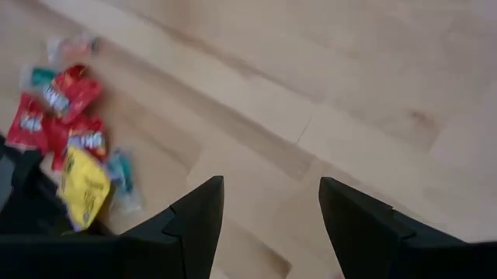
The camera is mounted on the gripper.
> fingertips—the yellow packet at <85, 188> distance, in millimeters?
240 millimeters.
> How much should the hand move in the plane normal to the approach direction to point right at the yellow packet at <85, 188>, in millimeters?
Left 182 millimeters, down 83 millimeters.
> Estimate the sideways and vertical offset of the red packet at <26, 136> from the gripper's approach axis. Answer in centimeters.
Left 29.1 centimeters, down 4.8 centimeters.
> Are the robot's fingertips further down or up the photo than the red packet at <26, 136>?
Down.
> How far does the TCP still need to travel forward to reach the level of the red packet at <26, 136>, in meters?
0.200 meters.
